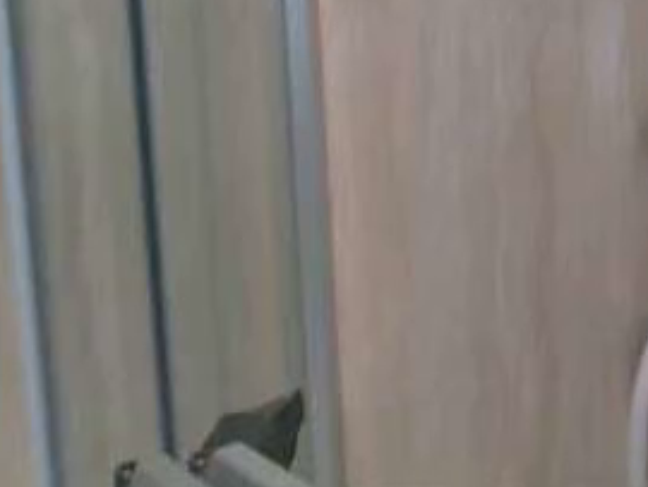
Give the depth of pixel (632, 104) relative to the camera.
About 0.792 meters.

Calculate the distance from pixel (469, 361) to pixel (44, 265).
I'd say 0.501 meters.

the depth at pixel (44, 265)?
0.442 meters.

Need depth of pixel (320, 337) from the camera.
The camera is 0.834 meters from pixel (320, 337).

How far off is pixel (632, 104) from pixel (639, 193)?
About 0.074 meters, straight-line.

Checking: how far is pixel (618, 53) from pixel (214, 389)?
approx 0.479 meters

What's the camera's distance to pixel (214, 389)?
The camera is 0.752 meters from pixel (214, 389).

